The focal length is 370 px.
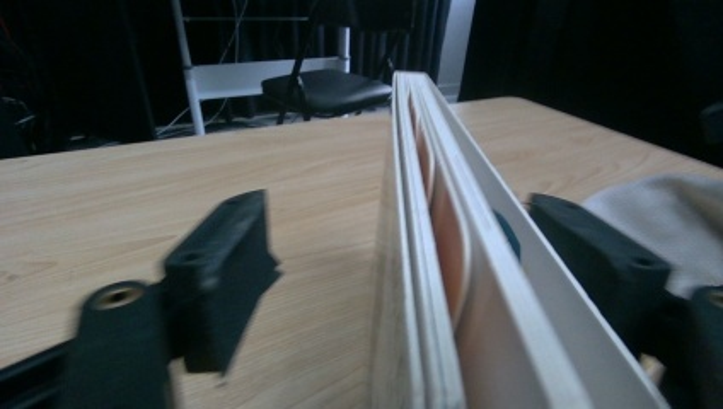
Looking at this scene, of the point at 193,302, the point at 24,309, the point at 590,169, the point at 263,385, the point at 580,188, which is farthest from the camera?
the point at 590,169

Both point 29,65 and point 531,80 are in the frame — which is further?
point 29,65

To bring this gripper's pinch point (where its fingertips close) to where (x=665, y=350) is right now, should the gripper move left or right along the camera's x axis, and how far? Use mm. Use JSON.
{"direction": "right", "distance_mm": 45}

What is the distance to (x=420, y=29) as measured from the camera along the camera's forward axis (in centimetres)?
237.4

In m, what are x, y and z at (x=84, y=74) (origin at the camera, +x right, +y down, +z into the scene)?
(-1.090, -0.516, 1.445)

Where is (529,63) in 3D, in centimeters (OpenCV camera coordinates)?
(56.7, -47.7, 124.4)

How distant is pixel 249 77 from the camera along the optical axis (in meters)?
1.762

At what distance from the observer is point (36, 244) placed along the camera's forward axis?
256 mm

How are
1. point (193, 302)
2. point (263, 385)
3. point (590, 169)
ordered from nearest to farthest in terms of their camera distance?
point (193, 302), point (263, 385), point (590, 169)

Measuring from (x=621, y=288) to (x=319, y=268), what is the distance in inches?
7.86

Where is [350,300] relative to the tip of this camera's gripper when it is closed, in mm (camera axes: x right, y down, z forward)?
(-16, 51, 113)

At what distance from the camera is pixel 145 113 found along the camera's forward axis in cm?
142.9

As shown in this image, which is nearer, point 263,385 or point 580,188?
point 263,385

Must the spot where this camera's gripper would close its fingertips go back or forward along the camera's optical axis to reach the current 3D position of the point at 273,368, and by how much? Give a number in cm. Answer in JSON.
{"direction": "forward", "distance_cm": 7.1}

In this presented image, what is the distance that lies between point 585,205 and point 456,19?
8.371 feet

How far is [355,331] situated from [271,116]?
2.108 meters

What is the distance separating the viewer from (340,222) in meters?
0.296

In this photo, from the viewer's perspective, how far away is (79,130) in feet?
5.392

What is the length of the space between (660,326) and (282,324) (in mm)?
178

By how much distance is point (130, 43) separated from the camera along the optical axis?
4.216 ft

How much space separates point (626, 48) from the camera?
3.162 ft

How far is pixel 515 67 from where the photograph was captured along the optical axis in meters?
1.268

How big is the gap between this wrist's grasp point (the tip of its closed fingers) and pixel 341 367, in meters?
0.107

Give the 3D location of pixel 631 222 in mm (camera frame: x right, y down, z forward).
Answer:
(203, 13, 276)

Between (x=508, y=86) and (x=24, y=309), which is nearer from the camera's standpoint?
(x=24, y=309)

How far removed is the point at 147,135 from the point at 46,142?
14.57 inches

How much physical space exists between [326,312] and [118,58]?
152.9 centimetres
